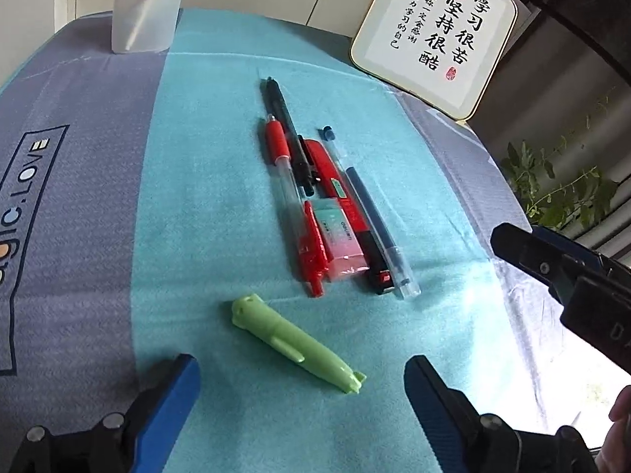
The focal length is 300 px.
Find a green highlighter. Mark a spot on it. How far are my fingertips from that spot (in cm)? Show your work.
Where the fingertips would meet: at (305, 357), depth ≈ 13.1 cm
Green highlighter: at (253, 316), depth ≈ 12.4 cm
Forward = object depth - fingertip depth = 12.4 - 13.1 = -0.7 cm
Right of the fingertips ≈ -2.2 cm
Down from the fingertips ≈ -1.9 cm
Total distance = √(forward² + right² + down²) = √((-0.7)² + (-2.2)² + (-1.9)²) = 3.0 cm
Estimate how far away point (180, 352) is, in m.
0.116
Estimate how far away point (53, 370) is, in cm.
9.0
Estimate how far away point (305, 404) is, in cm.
12.5
